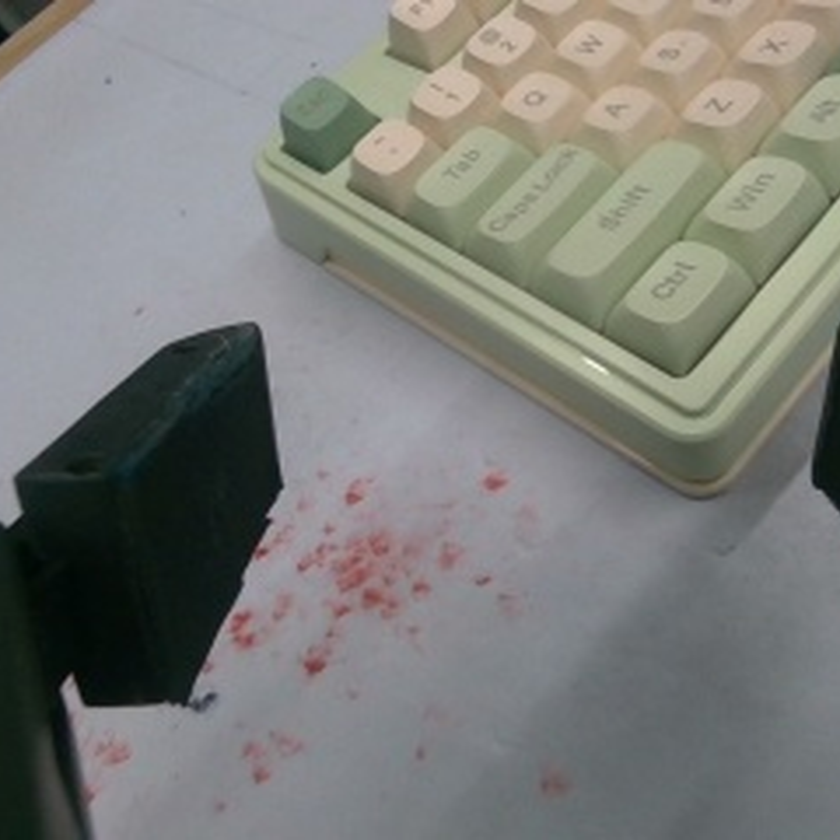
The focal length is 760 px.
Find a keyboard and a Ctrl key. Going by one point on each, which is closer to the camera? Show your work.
Keyboard: at (628, 183), depth ≈ 14.7 cm
Ctrl key: at (330, 120), depth ≈ 17.7 cm
Compare the depths: 14.7 < 17.7
Closer to the camera: keyboard
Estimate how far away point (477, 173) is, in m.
0.16
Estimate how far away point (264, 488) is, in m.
0.10
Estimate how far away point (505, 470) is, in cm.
15.8
